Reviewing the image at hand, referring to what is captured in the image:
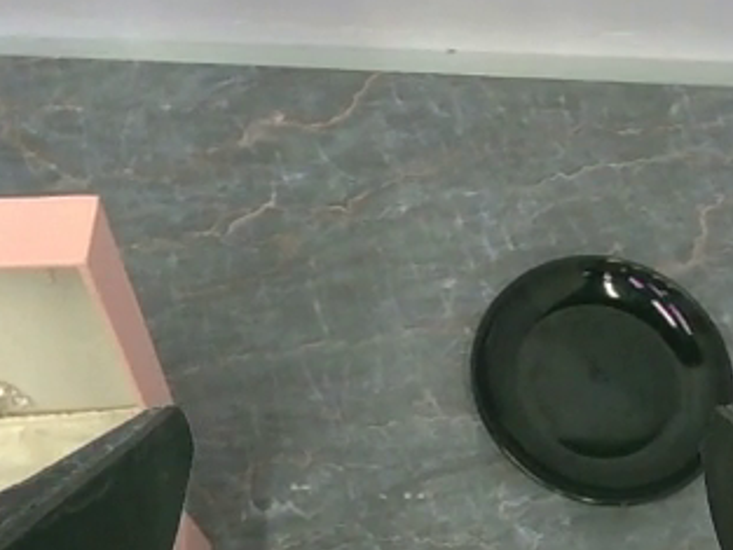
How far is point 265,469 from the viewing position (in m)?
0.502

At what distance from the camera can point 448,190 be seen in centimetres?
58.5

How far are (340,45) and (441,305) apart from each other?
8.20 inches

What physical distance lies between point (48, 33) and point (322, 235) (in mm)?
243

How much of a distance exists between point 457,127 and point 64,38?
0.272 metres

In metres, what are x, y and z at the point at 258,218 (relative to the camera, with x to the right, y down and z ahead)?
(-0.065, -0.034, 0.576)

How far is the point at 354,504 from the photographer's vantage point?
492 mm

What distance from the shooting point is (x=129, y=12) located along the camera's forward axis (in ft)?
2.081

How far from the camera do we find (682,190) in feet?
1.917

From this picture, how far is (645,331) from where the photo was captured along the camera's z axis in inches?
20.82

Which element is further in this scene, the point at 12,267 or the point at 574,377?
the point at 574,377

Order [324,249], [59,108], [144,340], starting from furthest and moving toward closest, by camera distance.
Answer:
[59,108], [324,249], [144,340]

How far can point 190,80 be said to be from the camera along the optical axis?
626mm

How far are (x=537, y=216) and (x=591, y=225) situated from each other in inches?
1.37

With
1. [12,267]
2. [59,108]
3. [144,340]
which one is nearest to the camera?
[12,267]

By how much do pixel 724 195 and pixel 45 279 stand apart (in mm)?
447

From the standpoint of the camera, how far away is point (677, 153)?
59.9cm

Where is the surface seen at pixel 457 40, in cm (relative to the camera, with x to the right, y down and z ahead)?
(6.4, -16.2, 63.7)

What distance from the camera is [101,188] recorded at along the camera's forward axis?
586 millimetres

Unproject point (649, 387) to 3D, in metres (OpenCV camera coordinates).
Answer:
(0.163, 0.065, 0.512)

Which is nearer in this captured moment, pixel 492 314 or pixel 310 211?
pixel 492 314

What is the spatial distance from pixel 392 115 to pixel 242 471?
0.254 m

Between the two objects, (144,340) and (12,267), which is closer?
(12,267)
